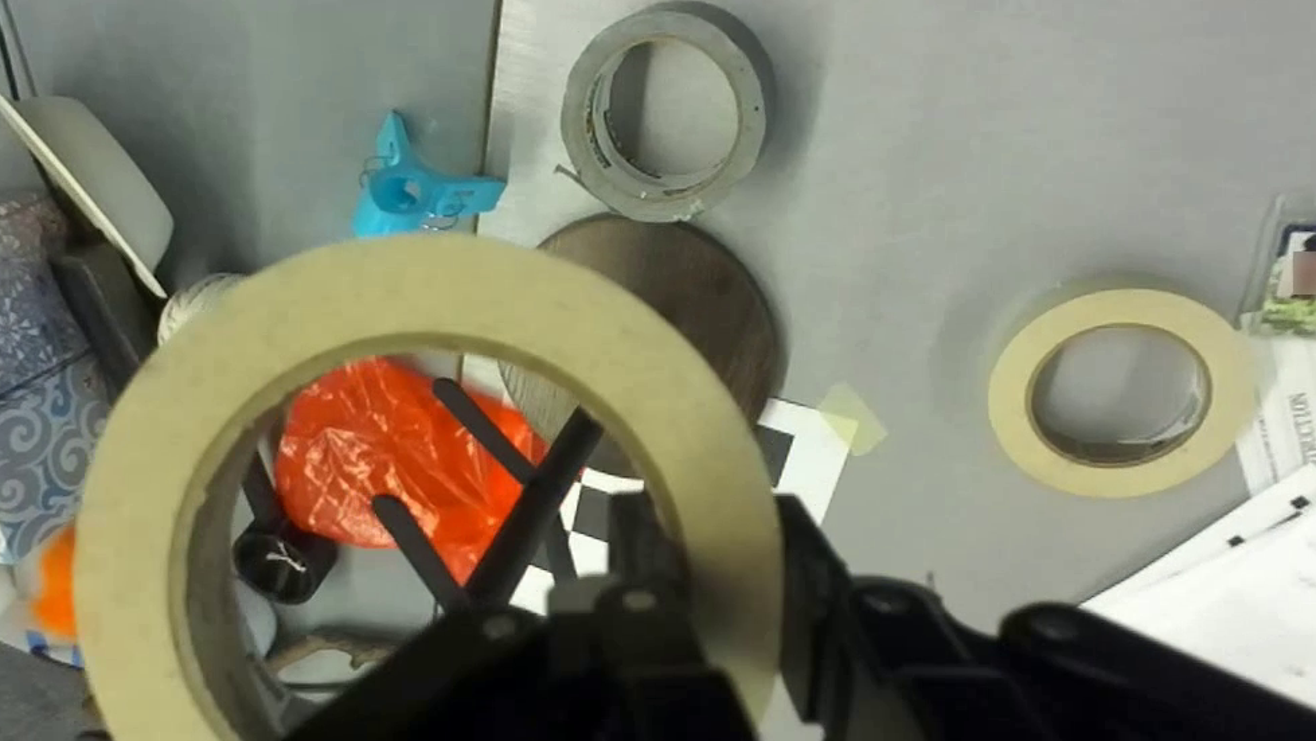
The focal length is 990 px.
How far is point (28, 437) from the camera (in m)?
0.702
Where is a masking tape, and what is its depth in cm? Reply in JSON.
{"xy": [1133, 468], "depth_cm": 51.4}
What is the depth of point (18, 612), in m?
0.955
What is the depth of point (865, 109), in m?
0.505
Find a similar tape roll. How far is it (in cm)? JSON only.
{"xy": [649, 197], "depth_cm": 51.5}
